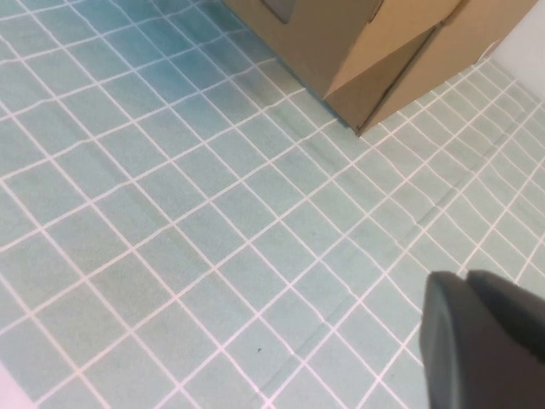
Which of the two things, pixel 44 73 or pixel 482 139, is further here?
pixel 482 139

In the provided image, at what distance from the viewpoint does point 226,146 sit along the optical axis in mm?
460

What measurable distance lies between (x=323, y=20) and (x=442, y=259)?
0.885 ft

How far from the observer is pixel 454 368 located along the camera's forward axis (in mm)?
69

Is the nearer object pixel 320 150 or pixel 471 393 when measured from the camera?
pixel 471 393

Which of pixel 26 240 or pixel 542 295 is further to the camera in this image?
pixel 542 295

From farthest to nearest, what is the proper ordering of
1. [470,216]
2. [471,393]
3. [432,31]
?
[470,216], [432,31], [471,393]

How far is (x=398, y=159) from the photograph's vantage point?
53.5cm

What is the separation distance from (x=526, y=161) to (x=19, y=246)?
1.823 feet

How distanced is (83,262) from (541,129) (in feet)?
1.95

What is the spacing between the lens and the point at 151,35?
0.50m

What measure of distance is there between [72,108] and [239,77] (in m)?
0.17

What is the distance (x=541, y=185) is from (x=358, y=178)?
0.25m

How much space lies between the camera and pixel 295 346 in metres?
0.38

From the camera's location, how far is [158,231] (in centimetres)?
38.8

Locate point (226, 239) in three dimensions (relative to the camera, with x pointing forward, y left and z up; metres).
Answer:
(0.406, 0.031, -0.023)

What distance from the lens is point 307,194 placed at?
463 millimetres

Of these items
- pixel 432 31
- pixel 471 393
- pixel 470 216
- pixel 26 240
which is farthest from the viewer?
pixel 470 216

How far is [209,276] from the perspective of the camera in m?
0.38

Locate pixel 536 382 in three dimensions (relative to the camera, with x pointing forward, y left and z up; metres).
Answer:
(0.064, -0.033, -0.021)

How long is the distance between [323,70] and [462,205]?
10.86 inches

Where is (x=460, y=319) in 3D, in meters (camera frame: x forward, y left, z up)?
(0.087, -0.033, -0.018)

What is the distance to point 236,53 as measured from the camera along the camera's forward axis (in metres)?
0.54
